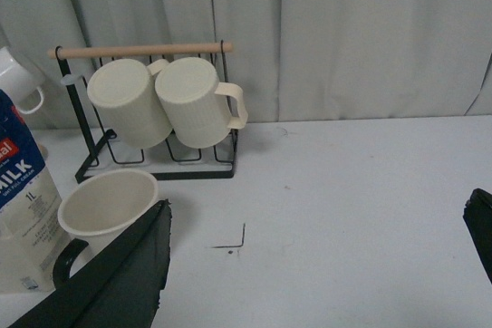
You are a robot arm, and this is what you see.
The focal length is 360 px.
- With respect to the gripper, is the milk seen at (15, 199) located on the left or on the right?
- Should be left.
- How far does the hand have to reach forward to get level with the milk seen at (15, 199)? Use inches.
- That'd be 6.2 inches.
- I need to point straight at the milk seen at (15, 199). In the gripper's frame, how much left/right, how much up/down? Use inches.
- It's 9.1 inches to the left and 5.6 inches down.
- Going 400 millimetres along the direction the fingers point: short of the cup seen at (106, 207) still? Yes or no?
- No.
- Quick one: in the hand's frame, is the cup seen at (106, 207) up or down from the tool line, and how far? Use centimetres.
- The up/down offset of the cup seen at (106, 207) from the tool axis, in the gripper's frame, is 20.8 centimetres down.
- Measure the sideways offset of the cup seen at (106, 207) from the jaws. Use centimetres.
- Roughly 19.2 centimetres to the left.
